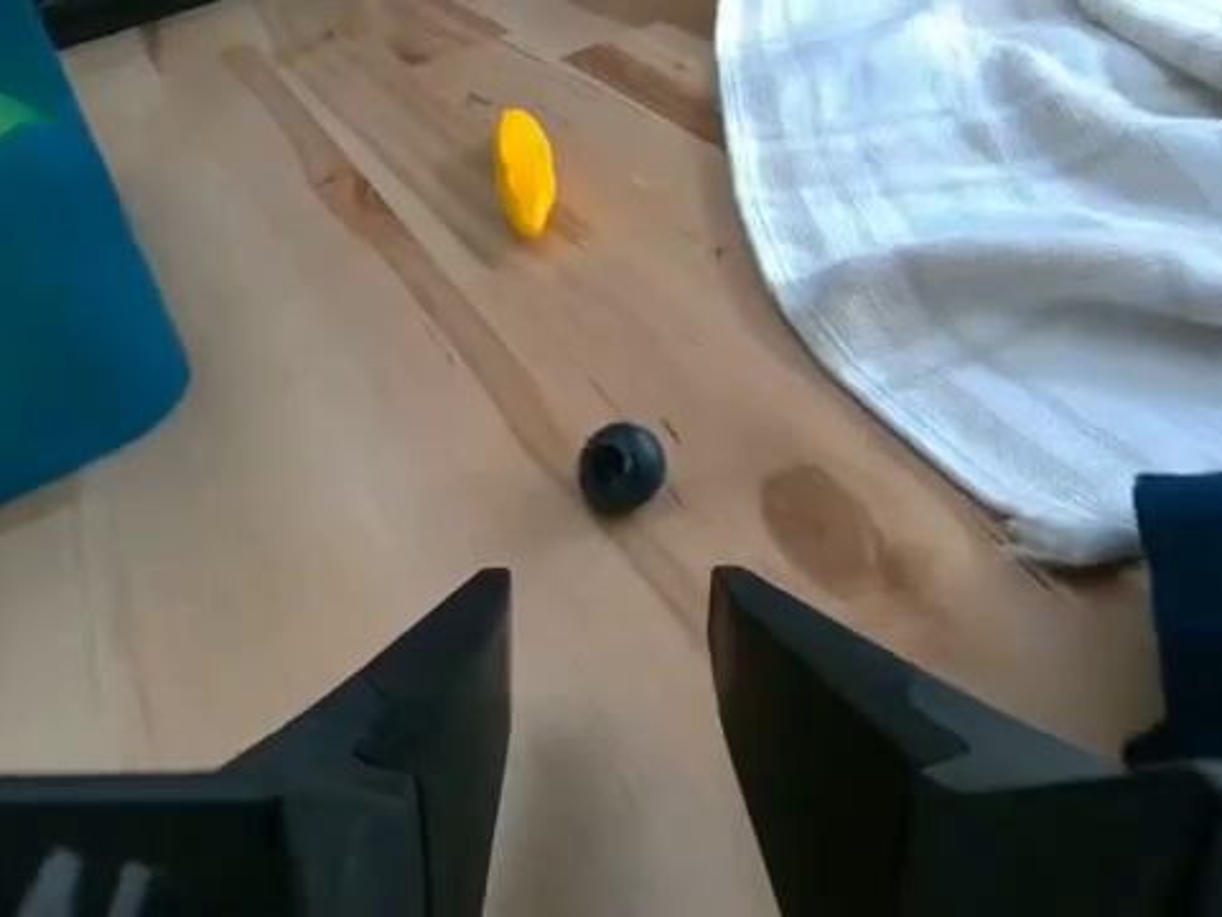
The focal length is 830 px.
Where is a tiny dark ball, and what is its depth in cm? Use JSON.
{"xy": [625, 467], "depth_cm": 14.0}
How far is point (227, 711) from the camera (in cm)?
13.1
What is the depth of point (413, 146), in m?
0.270
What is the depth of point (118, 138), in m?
0.322
